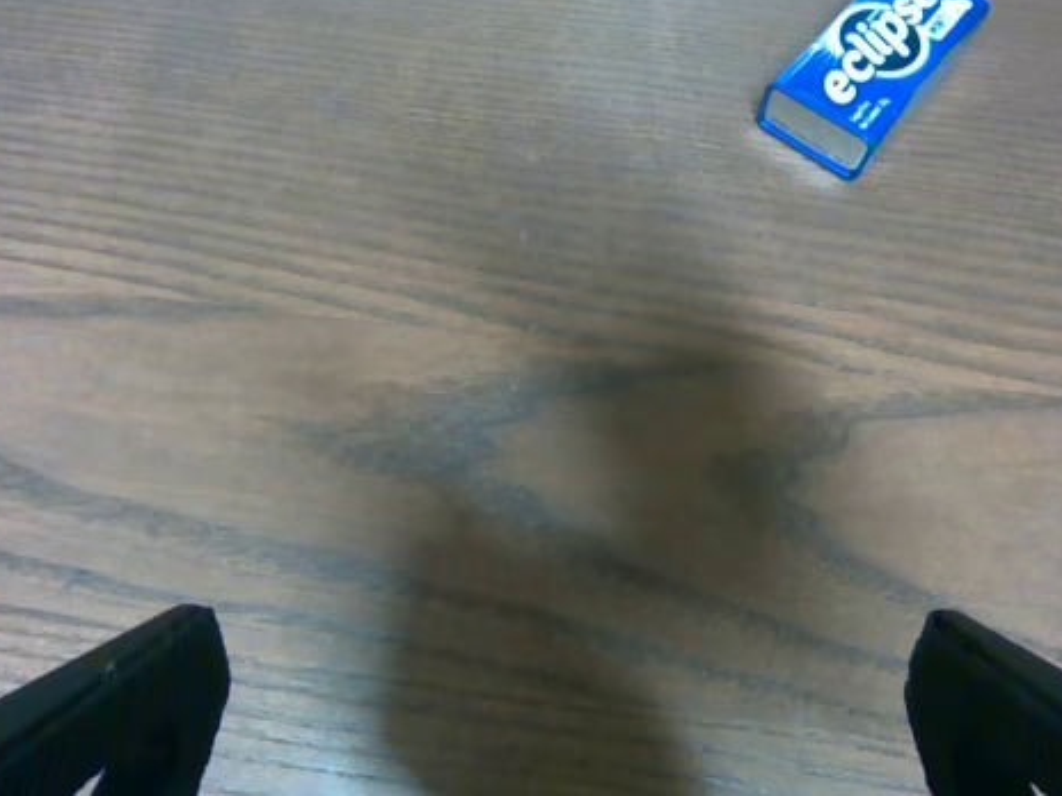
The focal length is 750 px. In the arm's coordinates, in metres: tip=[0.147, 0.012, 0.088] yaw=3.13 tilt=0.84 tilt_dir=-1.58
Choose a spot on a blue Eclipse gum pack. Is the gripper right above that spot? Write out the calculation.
Blue Eclipse gum pack: at (834, 106)
Spot straight below the gripper: (556, 666)
Error right in the picture ~ 0.083 m
Error up in the picture ~ 0.160 m
Picture right, in the arm's axes = (cos(yaw), sin(yaw)) = (cos(3.13), sin(3.13)) = (-1.000, 0.012)
Picture up, in the arm's axes = (-sin(yaw), cos(yaw)) = (-0.012, -1.000)
Move = error right * picture right + error up * picture up = 0.083 * (-1.000, 0.012) + 0.160 * (-0.012, -1.000) = (-0.085, -0.159) m
Target = tip + move = (0.147, 0.012) + (-0.085, -0.159) = (0.062, -0.147) m
Length of the move = sqrt((-0.085)**2 + (-0.159)**2) = 0.180 m
Lined up (within 0.02 m)? 0.180 >= 0.02, so no
